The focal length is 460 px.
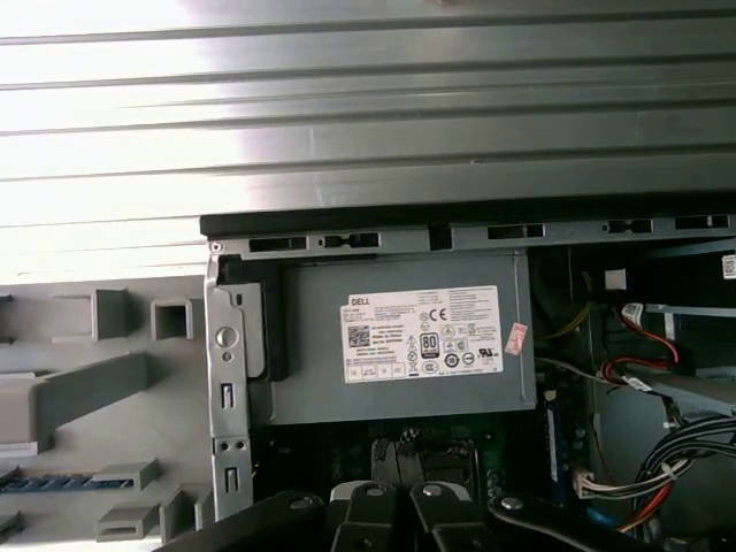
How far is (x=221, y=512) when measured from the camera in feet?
0.667

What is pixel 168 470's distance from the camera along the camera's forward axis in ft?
1.199

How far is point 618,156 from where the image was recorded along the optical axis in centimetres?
38.5

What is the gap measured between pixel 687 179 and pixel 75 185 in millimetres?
517

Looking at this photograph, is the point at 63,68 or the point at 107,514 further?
the point at 63,68

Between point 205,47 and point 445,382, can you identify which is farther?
point 205,47

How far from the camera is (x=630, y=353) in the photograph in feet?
1.161

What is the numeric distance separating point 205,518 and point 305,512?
27.9 centimetres

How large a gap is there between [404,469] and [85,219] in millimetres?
356

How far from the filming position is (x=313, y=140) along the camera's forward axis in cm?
38.1

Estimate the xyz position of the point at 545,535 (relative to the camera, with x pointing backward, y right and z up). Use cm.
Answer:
(-9.4, 3.8, -5.3)

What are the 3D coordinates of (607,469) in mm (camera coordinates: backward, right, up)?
(-359, 192, -149)

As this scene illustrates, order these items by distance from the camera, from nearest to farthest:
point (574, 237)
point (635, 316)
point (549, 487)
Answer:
point (574, 237) → point (635, 316) → point (549, 487)

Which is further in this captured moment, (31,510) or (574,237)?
(31,510)

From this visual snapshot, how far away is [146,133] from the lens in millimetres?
379

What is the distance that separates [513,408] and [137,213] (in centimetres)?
32.7

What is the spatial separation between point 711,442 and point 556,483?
105mm

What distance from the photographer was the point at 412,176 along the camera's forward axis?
1.253 ft

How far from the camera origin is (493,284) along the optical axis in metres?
0.223

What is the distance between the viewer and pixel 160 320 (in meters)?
0.336

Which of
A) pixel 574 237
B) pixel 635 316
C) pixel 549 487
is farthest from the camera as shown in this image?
pixel 549 487

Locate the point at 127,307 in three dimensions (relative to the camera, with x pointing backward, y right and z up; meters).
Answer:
(-0.368, -0.194, -0.021)

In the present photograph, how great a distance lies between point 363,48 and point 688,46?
0.919ft
